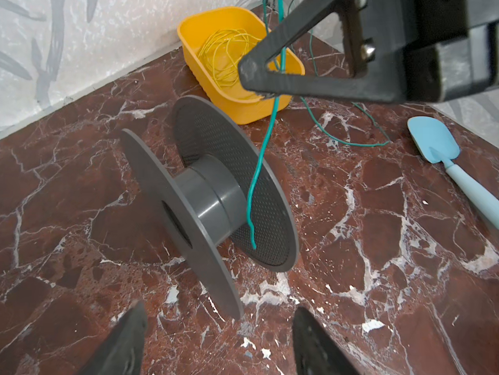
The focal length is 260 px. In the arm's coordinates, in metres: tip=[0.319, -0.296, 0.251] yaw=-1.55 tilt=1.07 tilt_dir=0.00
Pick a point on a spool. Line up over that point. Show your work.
Spool: at (200, 225)
Going straight down, the gripper lands at: (204, 353)
Gap right in the picture ~ -0.008 m
Gap up in the picture ~ 0.059 m
Picture right, in the arm's axes = (cos(yaw), sin(yaw)) = (cos(-1.55), sin(-1.55)) = (0.021, -1.000)
Picture up, in the arm's axes = (-sin(yaw), cos(yaw)) = (1.000, 0.021)
Move = gap right * picture right + gap up * picture up = -0.008 * (0.021, -1.000) + 0.059 * (1.000, 0.021) = (0.059, 0.009) m
Goal = tip + move = (0.319, -0.296) + (0.059, 0.009) = (0.378, -0.287) m
Length of the move = sqrt(0.059**2 + 0.009**2) = 0.060 m
Lined up already (within 0.02 m)? 0.060 >= 0.02, so no
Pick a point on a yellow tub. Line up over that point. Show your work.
Yellow tub: at (238, 102)
Going straight down, the gripper lands at: (204, 353)
Gap right in the picture ~ 0.043 m
Gap up in the picture ~ 0.302 m
Picture right, in the arm's axes = (cos(yaw), sin(yaw)) = (cos(-1.55), sin(-1.55)) = (0.021, -1.000)
Picture up, in the arm's axes = (-sin(yaw), cos(yaw)) = (1.000, 0.021)
Move = gap right * picture right + gap up * picture up = 0.043 * (0.021, -1.000) + 0.302 * (1.000, 0.021) = (0.303, -0.037) m
Goal = tip + move = (0.319, -0.296) + (0.303, -0.037) = (0.622, -0.333) m
Length of the move = sqrt(0.303**2 + (-0.037)**2) = 0.305 m
Lined up already (within 0.02 m)? 0.305 >= 0.02, so no
